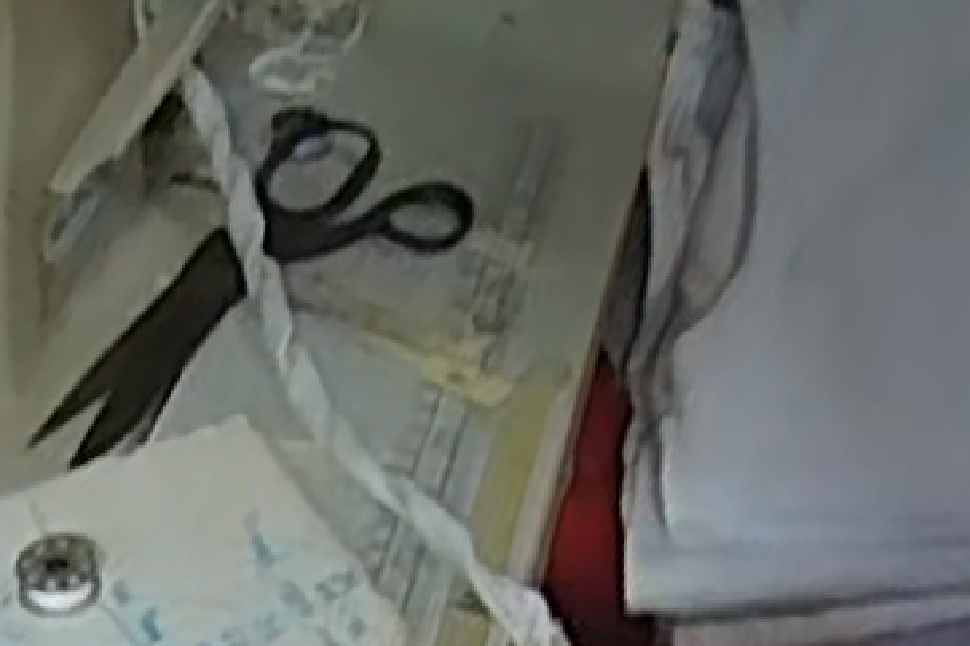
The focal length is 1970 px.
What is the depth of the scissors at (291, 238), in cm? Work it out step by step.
Opposite edges: (341, 117), (76, 467)
True size parallel to the image plane ≈ 13.5 cm
Size in pixels = √((341 - 76)² + (467 - 117)²) = 439 px
Depth = focal length · true size / size in pixels = 1970 · 13.5 / 439 = 60.6 cm
